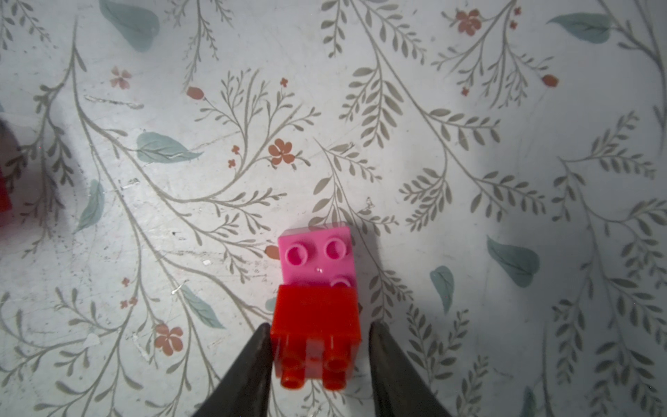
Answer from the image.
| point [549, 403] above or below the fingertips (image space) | below |
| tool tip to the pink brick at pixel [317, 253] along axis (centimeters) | 1.9 |
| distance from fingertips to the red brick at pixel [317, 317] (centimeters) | 1.5 |
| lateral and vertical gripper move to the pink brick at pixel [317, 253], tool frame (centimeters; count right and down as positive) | (-0.3, -2.5) |
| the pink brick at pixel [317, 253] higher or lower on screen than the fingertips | higher |
